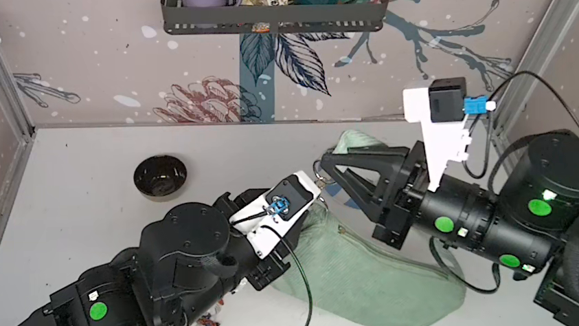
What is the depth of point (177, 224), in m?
0.414
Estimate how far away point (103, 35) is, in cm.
109.9
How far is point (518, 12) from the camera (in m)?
1.079
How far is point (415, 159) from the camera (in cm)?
45.7
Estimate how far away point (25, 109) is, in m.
1.233
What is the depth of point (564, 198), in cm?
35.6
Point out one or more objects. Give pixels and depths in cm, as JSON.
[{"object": "black bowl", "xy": [154, 173], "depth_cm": 107.6}]
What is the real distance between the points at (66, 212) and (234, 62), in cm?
50.5
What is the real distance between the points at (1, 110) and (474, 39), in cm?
111.1
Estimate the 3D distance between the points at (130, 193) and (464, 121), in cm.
76.9
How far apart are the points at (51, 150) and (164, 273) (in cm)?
89.6
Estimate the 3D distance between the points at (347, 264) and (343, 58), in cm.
68.5
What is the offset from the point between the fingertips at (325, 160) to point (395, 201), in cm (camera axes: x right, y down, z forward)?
5.8, 3.8, -4.1
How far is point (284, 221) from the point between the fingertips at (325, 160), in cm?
8.2
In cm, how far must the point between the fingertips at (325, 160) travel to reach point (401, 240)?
10.9
